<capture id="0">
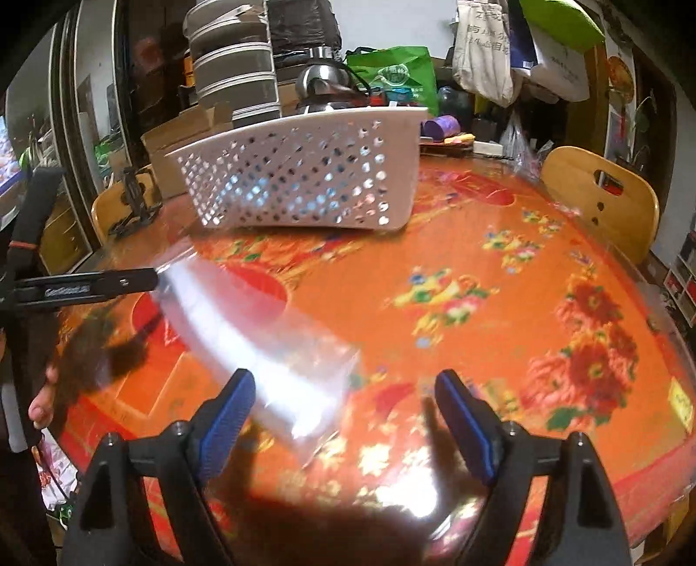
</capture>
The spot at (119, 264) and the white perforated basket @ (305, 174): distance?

13.2 in

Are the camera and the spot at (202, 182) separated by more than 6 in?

yes

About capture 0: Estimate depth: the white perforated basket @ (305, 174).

8.7 in

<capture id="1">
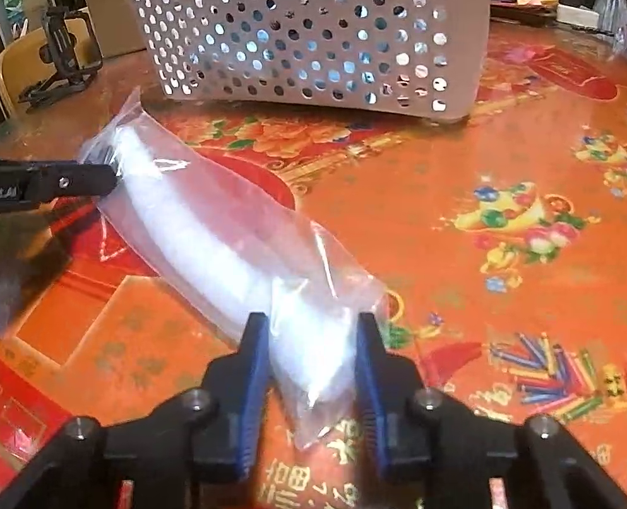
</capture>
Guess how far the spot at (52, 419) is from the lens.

4.8 in

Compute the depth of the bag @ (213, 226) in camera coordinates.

6.9 in

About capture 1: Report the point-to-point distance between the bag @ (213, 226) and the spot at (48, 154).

10.1 in

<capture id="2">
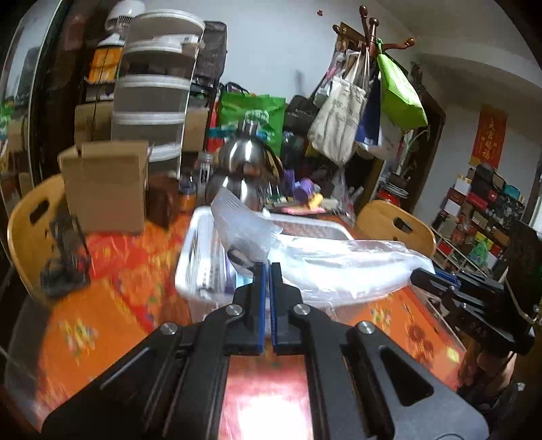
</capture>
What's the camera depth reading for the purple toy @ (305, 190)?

28.7 in

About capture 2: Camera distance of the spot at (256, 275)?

4.3 in

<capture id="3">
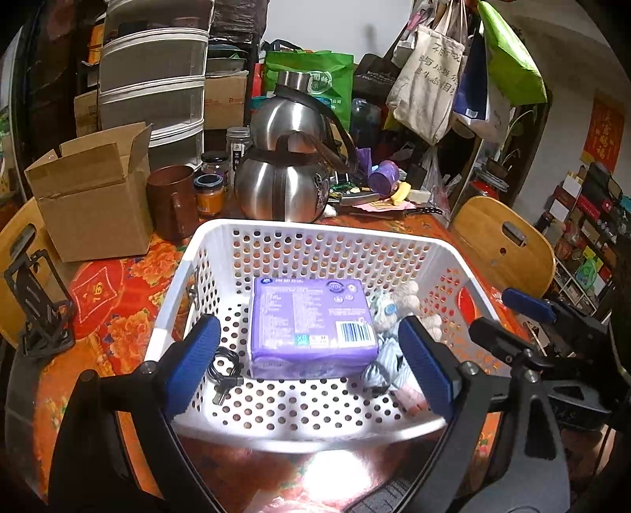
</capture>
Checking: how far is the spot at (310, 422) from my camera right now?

7.8 in

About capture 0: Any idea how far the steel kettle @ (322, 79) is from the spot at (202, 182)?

14.0 in

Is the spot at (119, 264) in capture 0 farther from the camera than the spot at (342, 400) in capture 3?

yes

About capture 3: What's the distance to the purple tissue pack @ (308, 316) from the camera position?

8.6 in

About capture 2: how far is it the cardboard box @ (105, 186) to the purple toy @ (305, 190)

24.4 in

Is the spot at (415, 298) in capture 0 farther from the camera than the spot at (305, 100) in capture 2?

no

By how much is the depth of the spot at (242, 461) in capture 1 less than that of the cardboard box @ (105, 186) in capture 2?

11.2 in

